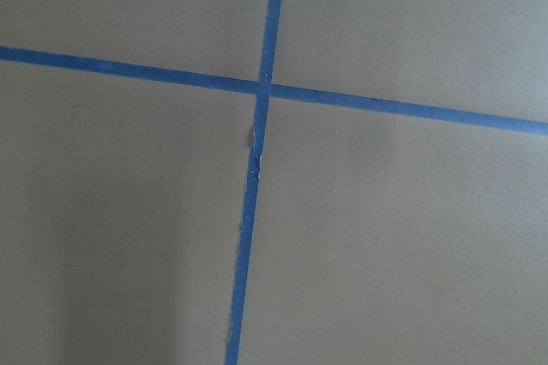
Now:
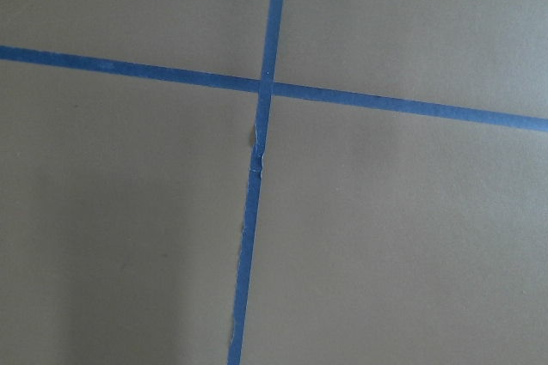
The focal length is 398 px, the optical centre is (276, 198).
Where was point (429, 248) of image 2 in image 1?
[424, 249]
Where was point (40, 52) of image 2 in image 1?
[40, 53]
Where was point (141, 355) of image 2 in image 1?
[139, 354]
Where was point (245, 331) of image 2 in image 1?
[242, 330]
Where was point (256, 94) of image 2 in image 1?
[254, 96]
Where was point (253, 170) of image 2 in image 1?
[251, 171]
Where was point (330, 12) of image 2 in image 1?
[328, 15]
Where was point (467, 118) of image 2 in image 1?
[462, 120]
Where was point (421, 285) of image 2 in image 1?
[417, 285]
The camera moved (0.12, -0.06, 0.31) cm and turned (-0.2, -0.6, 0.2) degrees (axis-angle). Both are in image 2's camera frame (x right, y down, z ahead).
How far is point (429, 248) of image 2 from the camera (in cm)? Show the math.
Match in image 1: (424, 249)
Lens distortion: small
Corrected for the turn = (424, 249) rotated by (0.2, 0.6, -0.2) degrees = (429, 247)
Shift in y = 247 - 248 = -1 px, too small to triangulate
Estimated depth ≈ 32.5 cm
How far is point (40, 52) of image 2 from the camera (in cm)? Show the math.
Match in image 1: (40, 53)
Lens distortion: small
Corrected for the turn = (40, 53) rotated by (0.2, 0.6, -0.2) degrees = (45, 53)
Shift in x = 45 - 40 = 5 px, too small to triangulate
Estimated depth ≈ 29.5 cm
